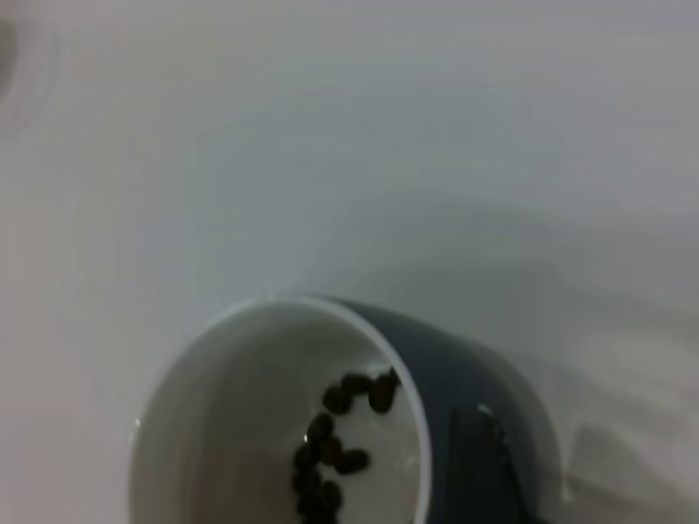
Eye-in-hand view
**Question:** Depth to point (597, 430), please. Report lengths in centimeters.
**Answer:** It's about 19.0 centimeters away.

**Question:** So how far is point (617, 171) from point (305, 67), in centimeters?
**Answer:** Approximately 13.4 centimeters.

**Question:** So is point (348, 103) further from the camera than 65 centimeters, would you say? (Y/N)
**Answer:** N

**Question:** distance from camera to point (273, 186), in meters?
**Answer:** Maybe 0.268 meters.

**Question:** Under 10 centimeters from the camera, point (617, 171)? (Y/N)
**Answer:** N

